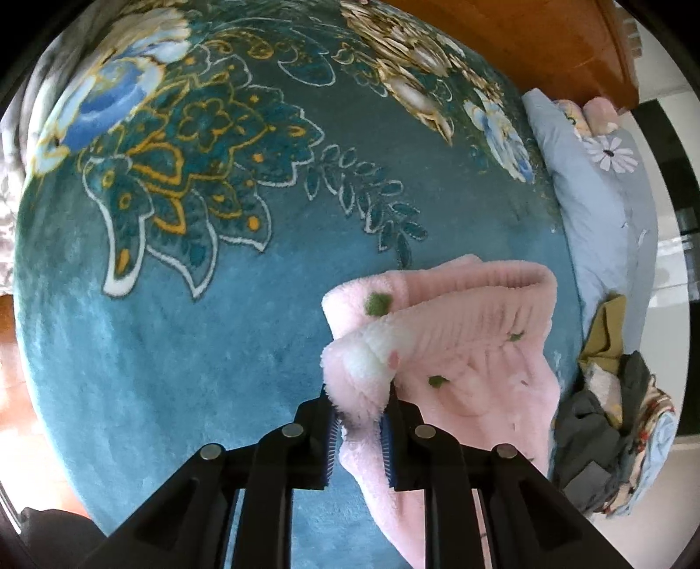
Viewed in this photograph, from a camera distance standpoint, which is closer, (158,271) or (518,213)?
(158,271)

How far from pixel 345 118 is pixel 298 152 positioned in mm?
60

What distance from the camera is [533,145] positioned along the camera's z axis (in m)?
0.412

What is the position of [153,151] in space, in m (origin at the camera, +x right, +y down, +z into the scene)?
(-0.106, -0.081, 0.094)

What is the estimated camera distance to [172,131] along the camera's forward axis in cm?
10.0

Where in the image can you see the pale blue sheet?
(603, 210)

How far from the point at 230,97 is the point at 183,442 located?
19.6 cm

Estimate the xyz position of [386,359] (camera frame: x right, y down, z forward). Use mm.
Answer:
(13, 21, 104)

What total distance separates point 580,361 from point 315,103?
558 millimetres

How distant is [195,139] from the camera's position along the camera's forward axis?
108 mm

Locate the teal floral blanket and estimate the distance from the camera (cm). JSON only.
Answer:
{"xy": [218, 306], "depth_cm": 11.1}

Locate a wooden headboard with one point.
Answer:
[524, 40]

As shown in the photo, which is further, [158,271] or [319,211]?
[319,211]

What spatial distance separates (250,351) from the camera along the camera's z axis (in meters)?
0.117

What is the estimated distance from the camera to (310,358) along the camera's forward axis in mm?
131

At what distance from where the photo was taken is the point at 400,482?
2.44 inches

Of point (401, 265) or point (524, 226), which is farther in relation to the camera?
point (524, 226)

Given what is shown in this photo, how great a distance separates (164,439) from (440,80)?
461mm

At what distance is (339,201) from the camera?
15.3 cm

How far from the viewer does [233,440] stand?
106mm
